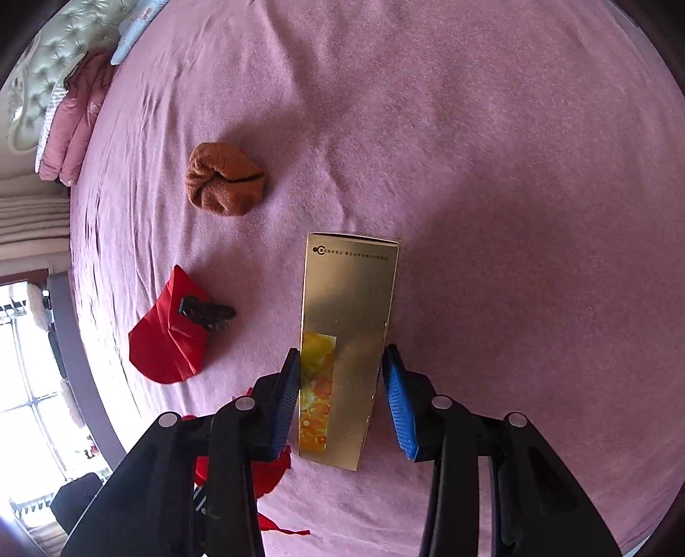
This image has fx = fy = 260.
(1) Let's figure out how wide the gold carton at (348, 271) is.
1: 0.017 m
2: 0.008 m
3: 0.033 m
4: 0.066 m
Solution: 3: 0.033 m
(2) Estimate the real-world distance between the pink bedspread at (512, 138) and the gold carton at (348, 271).
1: 0.052 m
2: 0.112 m
3: 0.024 m
Solution: 2: 0.112 m
